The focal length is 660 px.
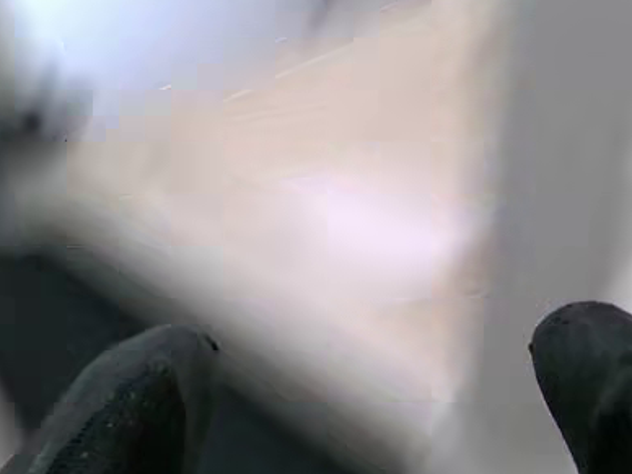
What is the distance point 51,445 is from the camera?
0.219 ft

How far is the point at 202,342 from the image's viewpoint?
0.099 m

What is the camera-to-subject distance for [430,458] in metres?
0.189

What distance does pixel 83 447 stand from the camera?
0.065 m

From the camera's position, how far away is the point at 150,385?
7.7cm

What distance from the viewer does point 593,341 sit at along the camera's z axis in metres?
0.085

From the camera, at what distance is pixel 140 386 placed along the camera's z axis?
0.075 metres
